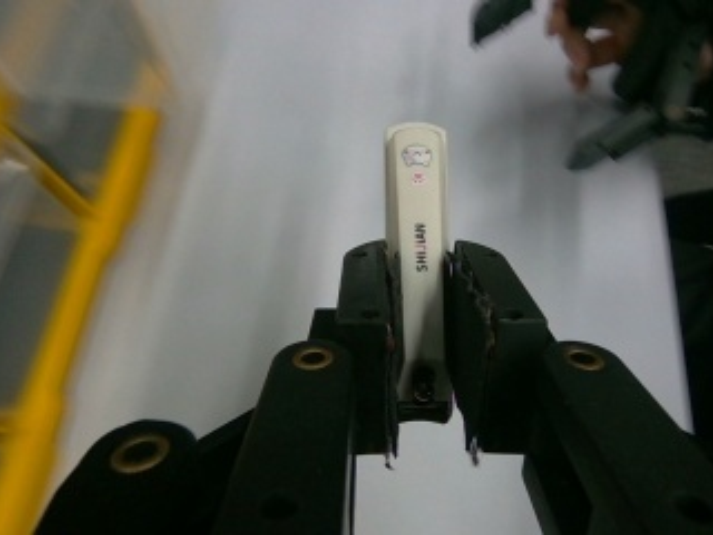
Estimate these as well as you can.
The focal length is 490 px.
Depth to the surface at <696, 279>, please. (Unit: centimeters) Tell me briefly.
Approximately 34.6 cm.
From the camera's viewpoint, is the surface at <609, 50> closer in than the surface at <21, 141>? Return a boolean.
false
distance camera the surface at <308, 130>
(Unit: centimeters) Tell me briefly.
Around 34.4 cm.
